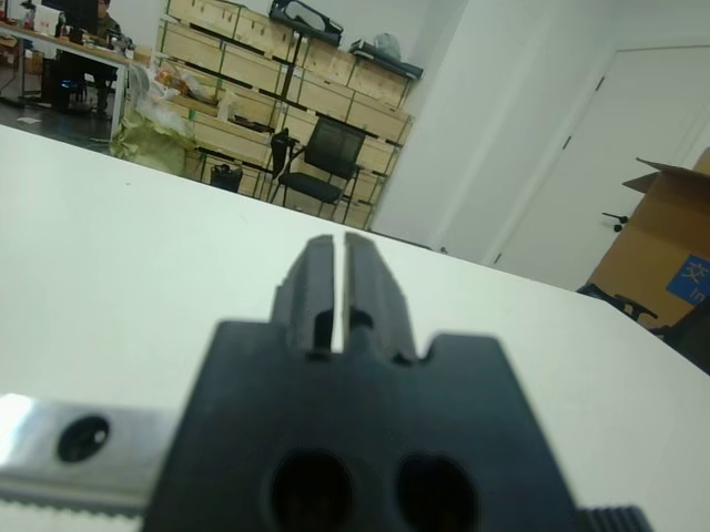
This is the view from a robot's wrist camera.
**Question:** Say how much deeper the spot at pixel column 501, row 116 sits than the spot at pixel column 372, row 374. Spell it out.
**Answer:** Two hundred sixty-four centimetres

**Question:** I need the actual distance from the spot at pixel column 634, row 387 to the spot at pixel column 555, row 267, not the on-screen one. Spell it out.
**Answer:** Two hundred forty-one centimetres

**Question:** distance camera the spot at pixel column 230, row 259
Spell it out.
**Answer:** Thirty-eight centimetres

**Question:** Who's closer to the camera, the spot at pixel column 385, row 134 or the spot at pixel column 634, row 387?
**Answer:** The spot at pixel column 634, row 387

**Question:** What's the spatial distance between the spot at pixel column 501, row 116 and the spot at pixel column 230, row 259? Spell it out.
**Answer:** Three hundred two centimetres

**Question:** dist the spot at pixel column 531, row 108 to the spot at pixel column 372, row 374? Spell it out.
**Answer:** Three hundred thirty-one centimetres

